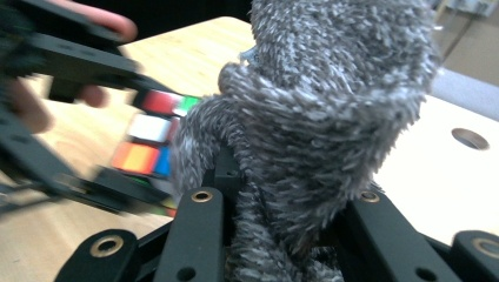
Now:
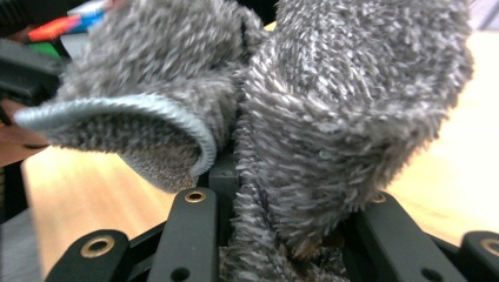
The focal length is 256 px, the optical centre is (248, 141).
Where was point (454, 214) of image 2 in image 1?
hidden
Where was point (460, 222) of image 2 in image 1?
hidden
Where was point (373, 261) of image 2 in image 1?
on the gripper
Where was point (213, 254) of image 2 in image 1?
on the gripper
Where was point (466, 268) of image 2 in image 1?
on the gripper
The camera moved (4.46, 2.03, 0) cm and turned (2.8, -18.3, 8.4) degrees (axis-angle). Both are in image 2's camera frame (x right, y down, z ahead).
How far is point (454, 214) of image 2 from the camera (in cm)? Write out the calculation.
Match in image 1: hidden, so can't triangulate
Depth ≈ 18.9 cm
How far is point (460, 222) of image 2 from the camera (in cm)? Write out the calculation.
Match in image 1: hidden, so can't triangulate
Depth ≈ 18.4 cm
